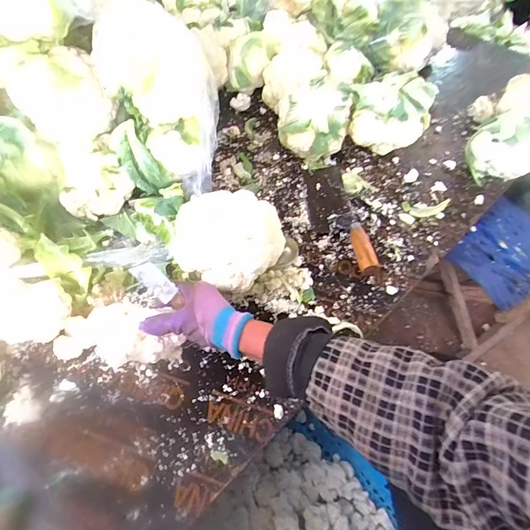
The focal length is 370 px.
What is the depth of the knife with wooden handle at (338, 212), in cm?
69.3
